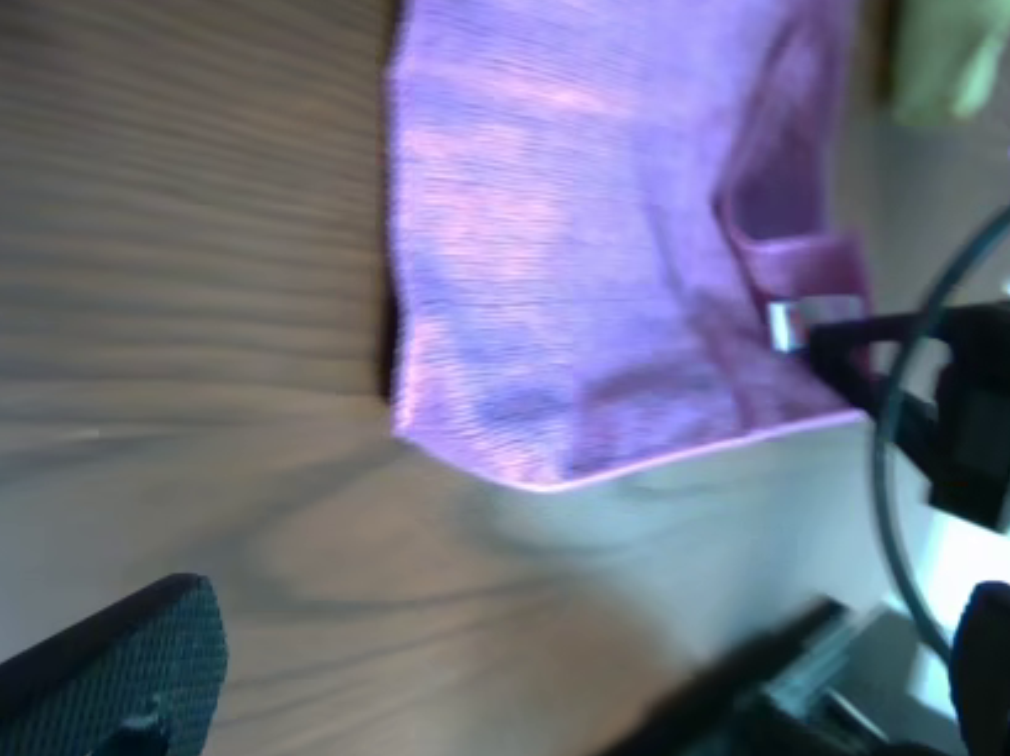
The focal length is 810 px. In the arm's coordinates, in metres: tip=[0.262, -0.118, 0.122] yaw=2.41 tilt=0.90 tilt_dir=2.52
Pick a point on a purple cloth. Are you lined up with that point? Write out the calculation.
Purple cloth: pixel (618, 65)
Where the gripper would land if lowered vertically: (88, 345)
Error right in the image ~ 0.182 m
Error up in the image ~ 0.053 m
Image right, in the arm's axes = (cos(yaw), sin(yaw)) = (cos(2.41), sin(2.41)) = (-0.744, 0.668)
Image up, in the arm's axes = (-sin(yaw), cos(yaw)) = (-0.668, -0.744)
Move = error right * image right + error up * image up = 0.182 * (-0.744, 0.668) + 0.053 * (-0.668, -0.744) = (-0.171, 0.082) m
Target = tip + move = (0.262, -0.118) + (-0.171, 0.082) = (0.091, -0.036) m
Length of the move = sqrt((-0.171)**2 + 0.082**2) = 0.190 m
Lined up (within 0.02 m)? 0.190 >= 0.02, so no
